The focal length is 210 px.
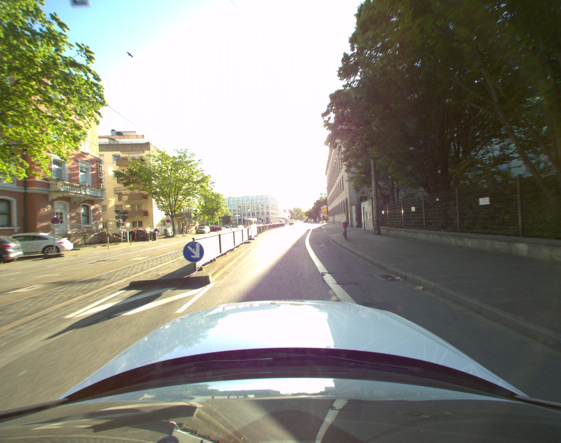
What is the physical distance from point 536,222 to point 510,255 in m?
1.23

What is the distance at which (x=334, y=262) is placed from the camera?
24.6 ft

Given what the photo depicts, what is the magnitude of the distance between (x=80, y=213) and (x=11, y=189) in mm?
5305

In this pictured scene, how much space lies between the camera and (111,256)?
458 inches

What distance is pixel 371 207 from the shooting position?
19.4m

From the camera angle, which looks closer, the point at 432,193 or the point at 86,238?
the point at 432,193

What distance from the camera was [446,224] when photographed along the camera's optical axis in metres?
10.3

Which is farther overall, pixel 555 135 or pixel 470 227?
pixel 470 227

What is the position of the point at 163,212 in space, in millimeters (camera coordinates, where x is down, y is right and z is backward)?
(-1450, -22279, -38711)

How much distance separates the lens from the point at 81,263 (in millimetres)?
9917

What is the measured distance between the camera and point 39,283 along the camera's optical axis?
6061mm

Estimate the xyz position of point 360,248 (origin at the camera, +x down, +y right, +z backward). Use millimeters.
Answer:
(1305, 3547, -9732)

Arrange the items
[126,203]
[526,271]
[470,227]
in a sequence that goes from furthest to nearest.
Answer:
[126,203] > [470,227] > [526,271]

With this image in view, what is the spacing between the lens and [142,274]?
6.48 metres

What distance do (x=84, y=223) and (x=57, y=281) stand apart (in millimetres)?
17814

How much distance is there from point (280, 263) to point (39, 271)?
31.5ft

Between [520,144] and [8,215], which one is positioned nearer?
[520,144]

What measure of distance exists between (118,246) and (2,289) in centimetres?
1391

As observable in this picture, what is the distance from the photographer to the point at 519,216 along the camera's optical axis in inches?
257

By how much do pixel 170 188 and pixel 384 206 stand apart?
3347 centimetres

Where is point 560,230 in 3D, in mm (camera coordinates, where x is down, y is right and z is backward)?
(263, 7406, -5639)

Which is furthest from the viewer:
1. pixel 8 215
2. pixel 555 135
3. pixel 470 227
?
pixel 8 215

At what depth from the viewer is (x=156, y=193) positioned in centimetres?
2977
